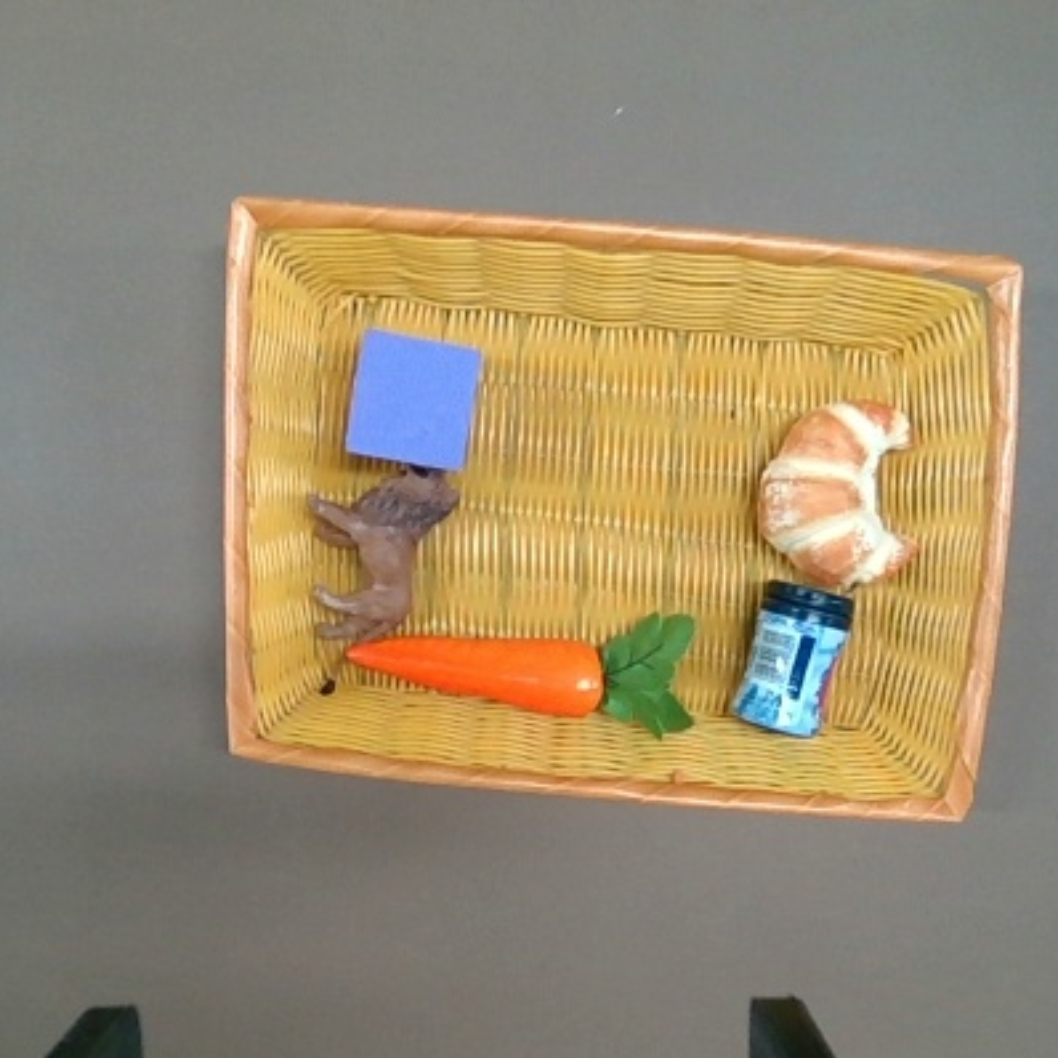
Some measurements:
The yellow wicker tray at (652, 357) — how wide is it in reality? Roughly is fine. 39 centimeters
